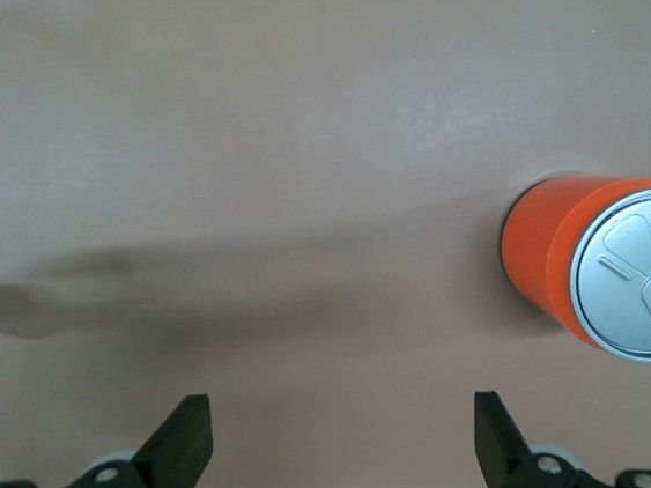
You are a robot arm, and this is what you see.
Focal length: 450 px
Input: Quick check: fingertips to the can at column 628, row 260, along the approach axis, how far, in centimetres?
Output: The can at column 628, row 260 is 24.5 cm ahead.
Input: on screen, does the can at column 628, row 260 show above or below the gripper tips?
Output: The can at column 628, row 260 appears above the gripper tips in the image.
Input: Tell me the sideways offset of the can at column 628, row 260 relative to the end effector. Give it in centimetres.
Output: Something like 24.8 cm right.
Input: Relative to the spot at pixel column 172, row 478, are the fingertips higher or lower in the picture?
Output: In the picture, the fingertips appear higher than the spot at pixel column 172, row 478.
